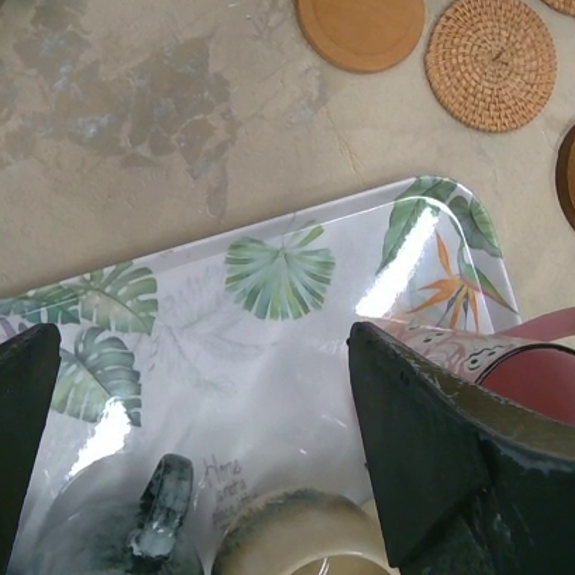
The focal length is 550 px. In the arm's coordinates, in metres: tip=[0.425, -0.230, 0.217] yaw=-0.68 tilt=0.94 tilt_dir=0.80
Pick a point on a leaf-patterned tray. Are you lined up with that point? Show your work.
Leaf-patterned tray: pixel (190, 338)
Where the gripper would land if lowered straight down: (177, 316)
Error right in the picture ≈ 0.008 m
Error up in the picture ≈ -0.013 m
Picture right, in the arm's axes = (cos(yaw), sin(yaw)) = (cos(-0.68), sin(-0.68)) = (0.778, -0.629)
Picture up, in the arm's axes = (-sin(yaw), cos(yaw)) = (0.629, 0.778)
Move = error right × picture right + error up × picture up = 0.008 × (0.778, -0.629) + (-0.013) × (0.629, 0.778) = (-0.002, -0.015) m
Goal = tip + move = (0.425, -0.230) + (-0.002, -0.015) = (0.423, -0.245) m
Length of the move = √((-0.002)² + (-0.015)²) = 0.015 m
Lined up (within 0.02 m)? 0.015 < 0.02, so yes
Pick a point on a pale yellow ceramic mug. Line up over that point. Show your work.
Pale yellow ceramic mug: pixel (302, 532)
Where the gripper would land if lowered straight down: (177, 316)
Error right in the picture ≈ 0.059 m
Error up in the picture ≈ -0.102 m
Picture right, in the arm's axes = (cos(yaw), sin(yaw)) = (cos(-0.68), sin(-0.68)) = (0.778, -0.629)
Picture up, in the arm's axes = (-sin(yaw), cos(yaw)) = (0.629, 0.778)
Move = error right × picture right + error up × picture up = 0.059 × (0.778, -0.629) + (-0.102) × (0.629, 0.778) = (-0.018, -0.116) m
Goal = tip + move = (0.425, -0.230) + (-0.018, -0.116) = (0.407, -0.346) m
Length of the move = √((-0.018)² + (-0.116)²) = 0.117 m
Already lined up (within 0.02 m)? 0.117 ≥ 0.02, so no
